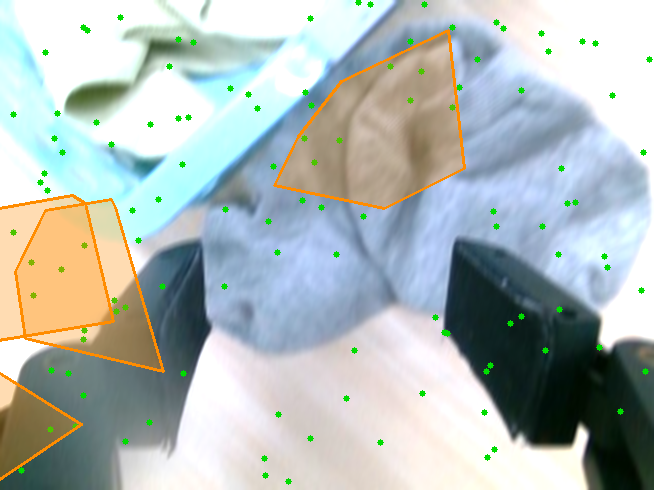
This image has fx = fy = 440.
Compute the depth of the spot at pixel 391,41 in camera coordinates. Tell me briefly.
Roughly 17.5 cm.
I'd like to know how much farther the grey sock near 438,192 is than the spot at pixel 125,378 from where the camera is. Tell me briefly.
8.7 cm behind.
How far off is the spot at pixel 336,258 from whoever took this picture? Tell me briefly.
Somewhere near 16.4 cm.
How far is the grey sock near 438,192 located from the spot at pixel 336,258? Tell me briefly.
The distance is about 4.2 cm.
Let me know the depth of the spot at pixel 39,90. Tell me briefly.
It's about 13.6 cm away.
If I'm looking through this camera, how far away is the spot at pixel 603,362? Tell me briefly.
7.2 cm.
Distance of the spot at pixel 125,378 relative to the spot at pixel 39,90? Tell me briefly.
11.7 cm or so.
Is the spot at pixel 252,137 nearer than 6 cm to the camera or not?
no
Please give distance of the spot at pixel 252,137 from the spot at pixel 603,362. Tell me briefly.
Somewhere around 7.6 cm.
